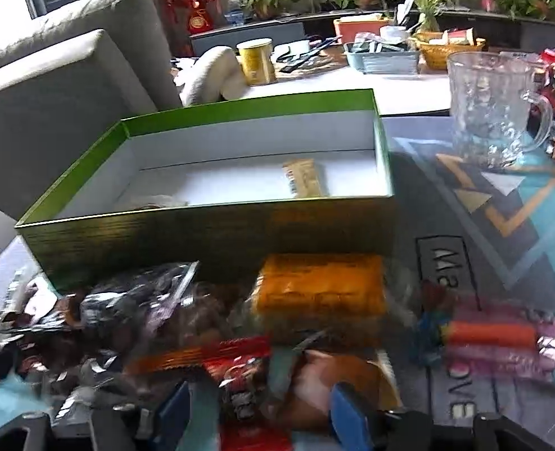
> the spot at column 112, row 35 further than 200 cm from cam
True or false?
false
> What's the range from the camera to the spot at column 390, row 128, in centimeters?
Close to 47.1 cm.
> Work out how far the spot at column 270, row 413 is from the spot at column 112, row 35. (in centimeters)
About 70.6 cm.
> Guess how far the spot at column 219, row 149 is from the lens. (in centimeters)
45.1 cm or so.
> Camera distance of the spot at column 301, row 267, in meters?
Looks like 0.237 m.
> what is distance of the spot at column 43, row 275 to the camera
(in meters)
Somewhere near 0.311 m.
